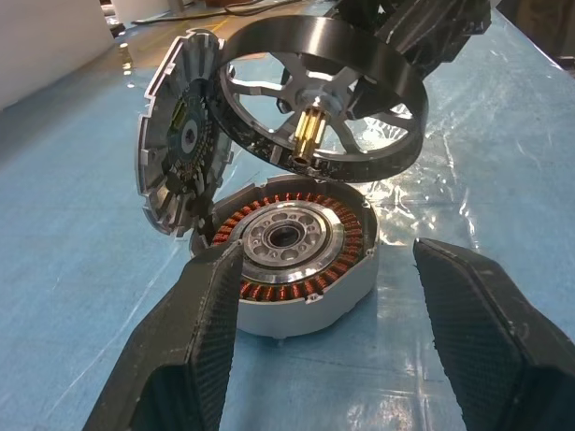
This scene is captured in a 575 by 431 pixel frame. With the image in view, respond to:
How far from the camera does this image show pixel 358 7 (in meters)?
0.153

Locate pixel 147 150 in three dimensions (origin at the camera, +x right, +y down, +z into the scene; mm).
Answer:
(-45, -21, 119)

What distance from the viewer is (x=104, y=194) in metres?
0.306

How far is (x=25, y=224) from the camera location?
29.1 centimetres

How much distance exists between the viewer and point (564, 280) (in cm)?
16.9

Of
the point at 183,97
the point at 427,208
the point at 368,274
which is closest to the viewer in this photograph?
the point at 183,97

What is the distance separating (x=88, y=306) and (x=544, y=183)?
0.282 m

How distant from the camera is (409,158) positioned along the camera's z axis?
159 millimetres

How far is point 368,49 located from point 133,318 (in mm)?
173

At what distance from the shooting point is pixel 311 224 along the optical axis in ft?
0.595

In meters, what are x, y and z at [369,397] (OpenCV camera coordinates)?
(0.033, 0.073, 0.145)

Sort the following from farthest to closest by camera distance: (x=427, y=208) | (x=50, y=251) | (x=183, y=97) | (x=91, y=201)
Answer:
(x=91, y=201) → (x=50, y=251) → (x=427, y=208) → (x=183, y=97)

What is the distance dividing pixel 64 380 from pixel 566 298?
0.774 feet

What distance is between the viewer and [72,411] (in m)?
0.161

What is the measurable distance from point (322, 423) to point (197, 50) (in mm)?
147

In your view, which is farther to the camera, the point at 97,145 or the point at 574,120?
the point at 97,145

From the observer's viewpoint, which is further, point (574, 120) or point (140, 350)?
point (574, 120)

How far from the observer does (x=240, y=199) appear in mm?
201

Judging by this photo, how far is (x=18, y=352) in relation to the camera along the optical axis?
0.192 metres

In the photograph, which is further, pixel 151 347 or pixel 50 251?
pixel 50 251

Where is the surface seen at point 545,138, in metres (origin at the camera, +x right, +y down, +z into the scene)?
(0.185, -0.055, 0.261)

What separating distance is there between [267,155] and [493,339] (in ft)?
0.432
